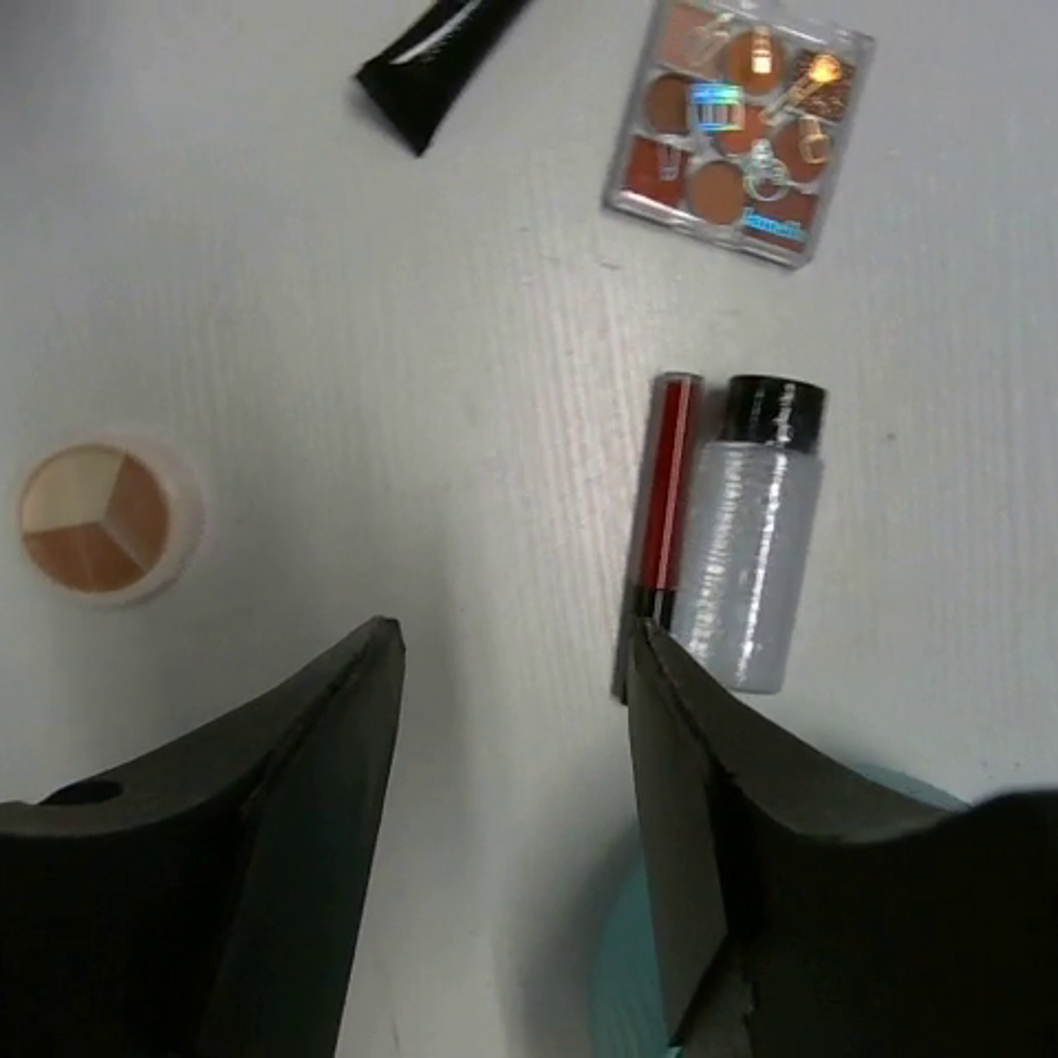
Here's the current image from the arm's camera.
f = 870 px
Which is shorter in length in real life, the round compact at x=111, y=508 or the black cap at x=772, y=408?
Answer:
the black cap
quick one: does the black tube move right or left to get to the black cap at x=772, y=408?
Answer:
right
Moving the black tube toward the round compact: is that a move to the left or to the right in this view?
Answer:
left
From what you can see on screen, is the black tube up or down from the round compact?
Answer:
up
